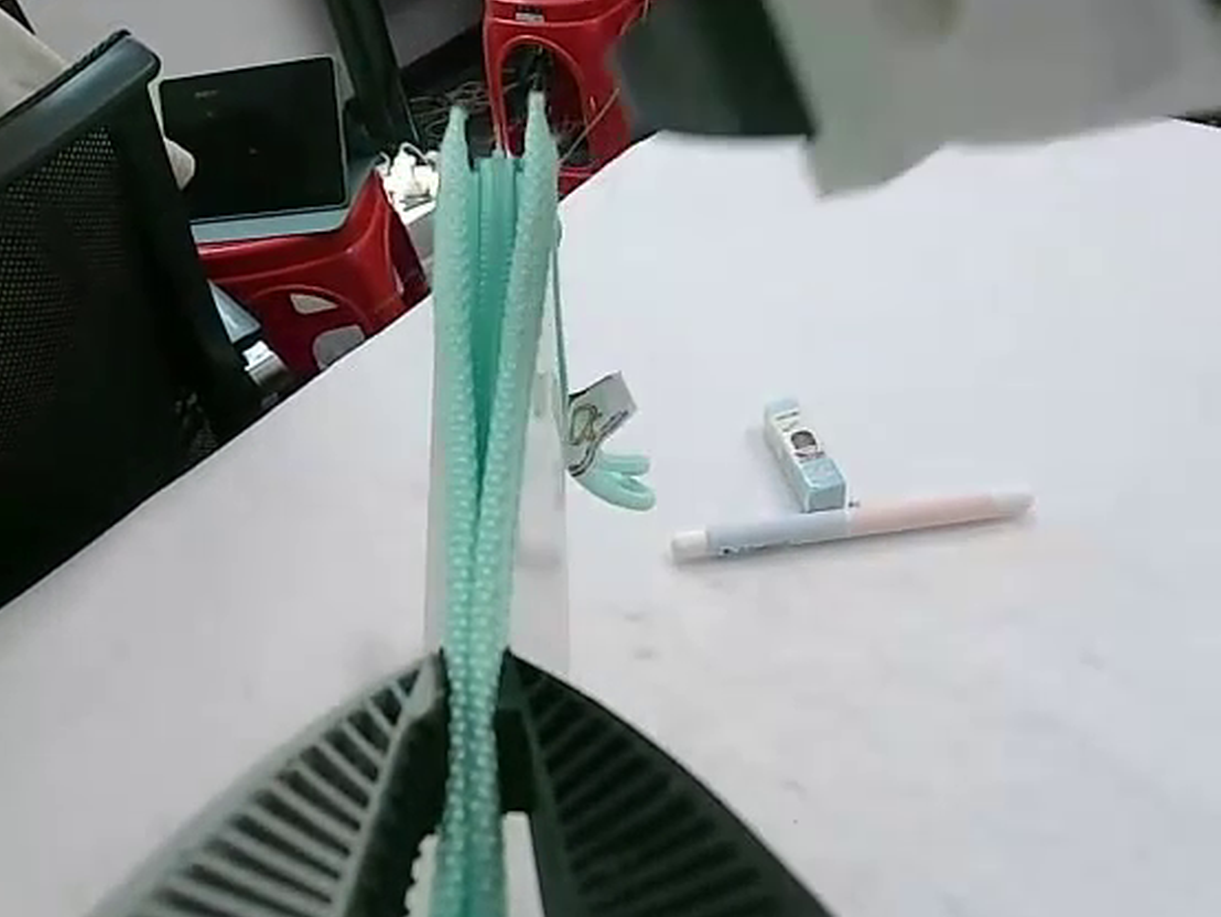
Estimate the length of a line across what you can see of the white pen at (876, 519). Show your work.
Actual span ≈ 14.7 cm
Endpoints: (672, 548), (1032, 498)
Apparent span = √((1032 − 672)² + (548 − 498)²) = 363 px
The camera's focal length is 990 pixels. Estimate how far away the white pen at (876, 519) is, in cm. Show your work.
Depth = focal length × actual span ÷ apparent span = 990 × 14.7 ÷ 363 = 40.1 cm
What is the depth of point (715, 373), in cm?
50.6
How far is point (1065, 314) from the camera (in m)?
0.484
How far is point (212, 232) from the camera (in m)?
1.397
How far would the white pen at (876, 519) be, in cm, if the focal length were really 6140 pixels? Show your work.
Depth = focal length × actual span ÷ apparent span = 6140 × 14.7 ÷ 363 = 248.6 cm
